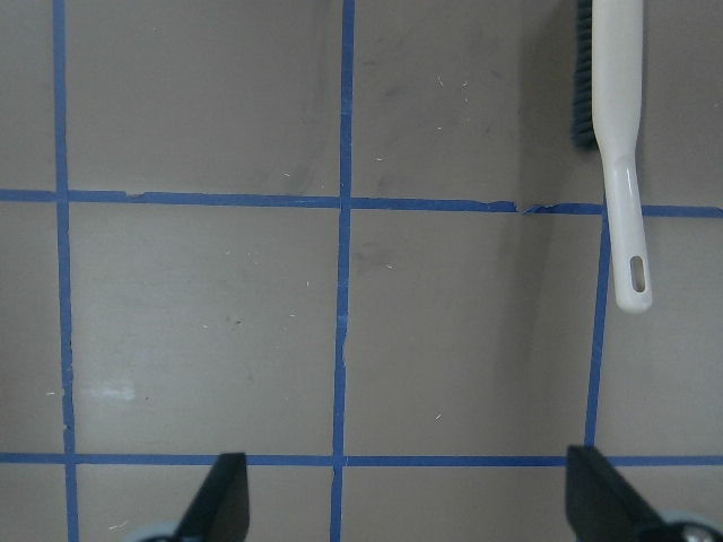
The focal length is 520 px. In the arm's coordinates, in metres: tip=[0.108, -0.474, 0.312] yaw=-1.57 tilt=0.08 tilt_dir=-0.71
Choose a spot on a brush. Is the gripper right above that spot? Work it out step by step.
Brush: at (608, 73)
Spot straight below the gripper: (362, 321)
Gap right in the picture ~ 0.194 m
Gap up in the picture ~ 0.196 m
Picture right, in the arm's axes = (cos(yaw), sin(yaw)) = (cos(-1.57), sin(-1.57)) = (0.001, -1.000)
Picture up, in the arm's axes = (-sin(yaw), cos(yaw)) = (1.000, 0.001)
Move = gap right * picture right + gap up * picture up = 0.194 * (0.001, -1.000) + 0.196 * (1.000, 0.001) = (0.196, -0.194) m
Goal = tip + move = (0.108, -0.474) + (0.196, -0.194) = (0.304, -0.668) m
Distance to move = sqrt(0.196**2 + (-0.194)**2) = 0.276 m
Lined up (within 0.02 m)? 0.276 >= 0.02, so no
